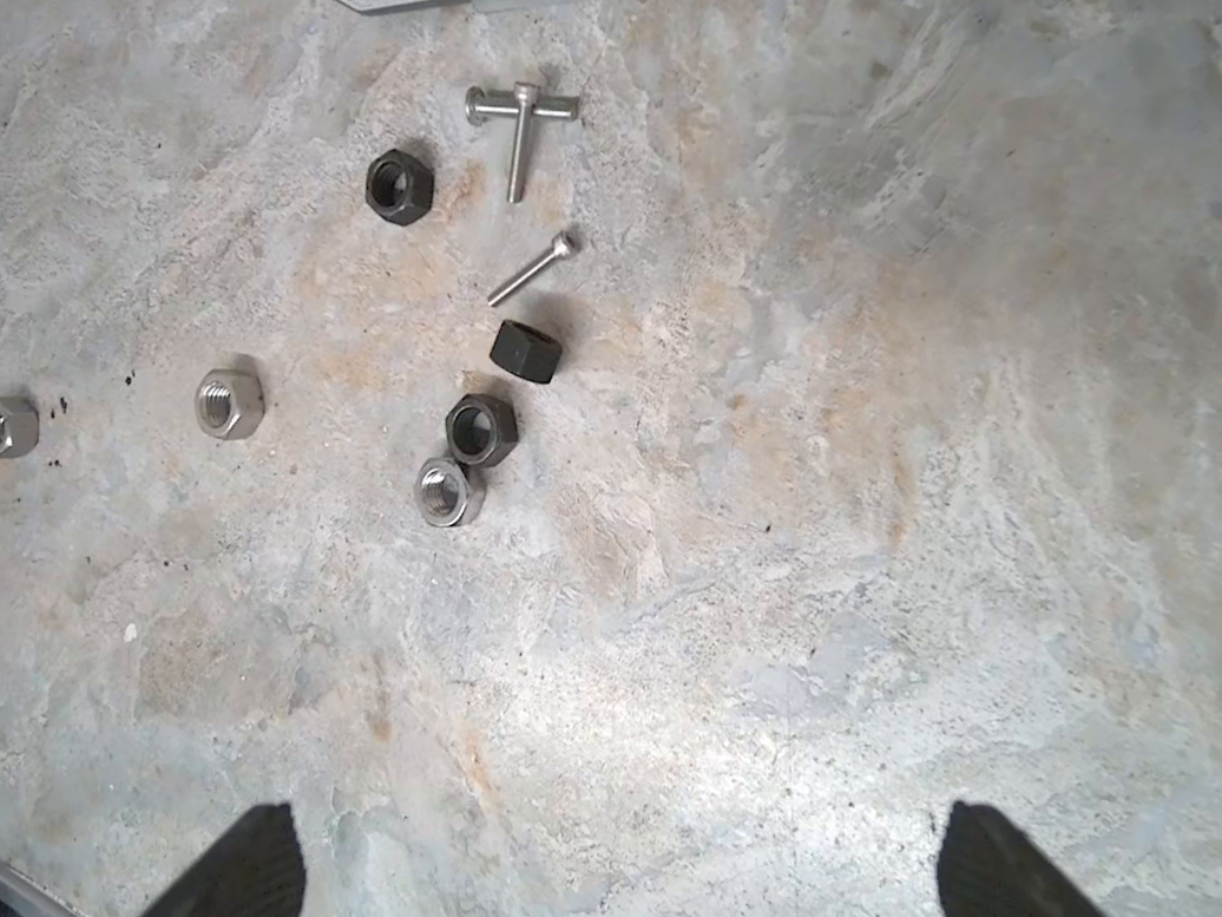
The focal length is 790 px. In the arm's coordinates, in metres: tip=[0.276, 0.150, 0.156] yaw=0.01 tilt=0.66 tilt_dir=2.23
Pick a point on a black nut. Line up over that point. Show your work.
Black nut: at (399, 183)
Going straight down, the gripper lands at: (822, 606)
Error right in the picture ≈ -0.145 m
Error up in the picture ≈ 0.129 m
Picture right, in the arm's axes = (cos(yaw), sin(yaw)) = (cos(0.01), sin(0.01)) = (1.000, 0.010)
Picture up, in the arm's axes = (-sin(yaw), cos(yaw)) = (-0.010, 1.000)
Move = error right * picture right + error up * picture up = -0.145 * (1.000, 0.010) + 0.129 * (-0.010, 1.000) = (-0.146, 0.128) m
Target = tip + move = (0.276, 0.150) + (-0.146, 0.128) = (0.130, 0.278) m
Length of the move = sqrt((-0.146)^2 + 0.128^2) = 0.194 m
Lined up to begin with (within 0.02 m)? 0.194 >= 0.02, so no
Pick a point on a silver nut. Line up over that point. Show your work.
Silver nut: at (225, 405)
Going straight down, the gripper lands at: (822, 606)
Error right in the picture ≈ -0.230 m
Error up in the picture ≈ 0.057 m
Picture right, in the arm's axes = (cos(yaw), sin(yaw)) = (cos(0.01), sin(0.01)) = (1.000, 0.010)
Picture up, in the arm's axes = (-sin(yaw), cos(yaw)) = (-0.010, 1.000)
Move = error right * picture right + error up * picture up = -0.230 * (1.000, 0.010) + 0.057 * (-0.010, 1.000) = (-0.231, 0.055) m
Target = tip + move = (0.276, 0.150) + (-0.231, 0.055) = (0.045, 0.205) m
Length of the move = sqrt((-0.231)^2 + 0.055^2) = 0.237 m
Lined up to begin with (within 0.02 m)? 0.237 >= 0.02, so no
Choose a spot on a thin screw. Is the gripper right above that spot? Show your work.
Thin screw: at (564, 247)
Going straight down, the gripper lands at: (822, 606)
Error right in the picture ≈ -0.078 m
Error up in the picture ≈ 0.101 m
Picture right, in the arm's axes = (cos(yaw), sin(yaw)) = (cos(0.01), sin(0.01)) = (1.000, 0.010)
Picture up, in the arm's axes = (-sin(yaw), cos(yaw)) = (-0.010, 1.000)
Move = error right * picture right + error up * picture up = -0.078 * (1.000, 0.010) + 0.101 * (-0.010, 1.000) = (-0.079, 0.100) m
Target = tip + move = (0.276, 0.150) + (-0.079, 0.100) = (0.197, 0.250) m
Length of the move = sqrt((-0.079)^2 + 0.100^2) = 0.127 m
Lined up (within 0.02 m)? 0.127 >= 0.02, so no
